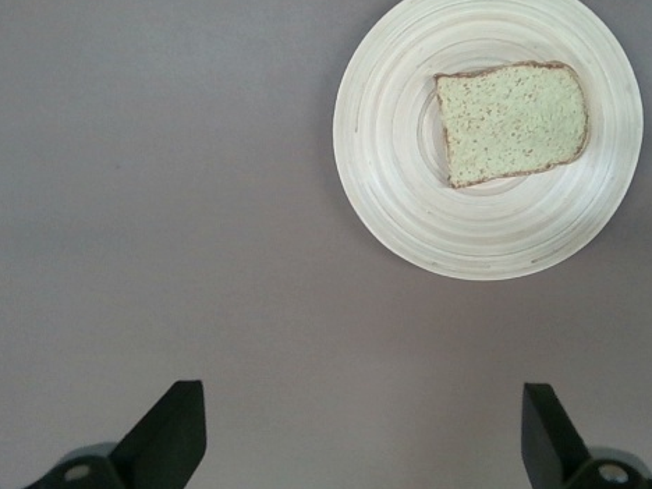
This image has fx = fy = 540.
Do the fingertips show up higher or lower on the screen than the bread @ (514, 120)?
The fingertips are lower in the photo.
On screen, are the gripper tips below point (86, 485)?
No.
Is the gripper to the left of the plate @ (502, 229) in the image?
Yes.
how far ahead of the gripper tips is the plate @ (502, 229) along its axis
41.0 centimeters in the pointing direction.
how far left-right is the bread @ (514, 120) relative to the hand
Close to 12.7 centimeters right.
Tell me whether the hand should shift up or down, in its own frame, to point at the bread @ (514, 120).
Go up.
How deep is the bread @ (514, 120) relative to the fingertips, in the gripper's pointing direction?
Approximately 38.6 centimeters.
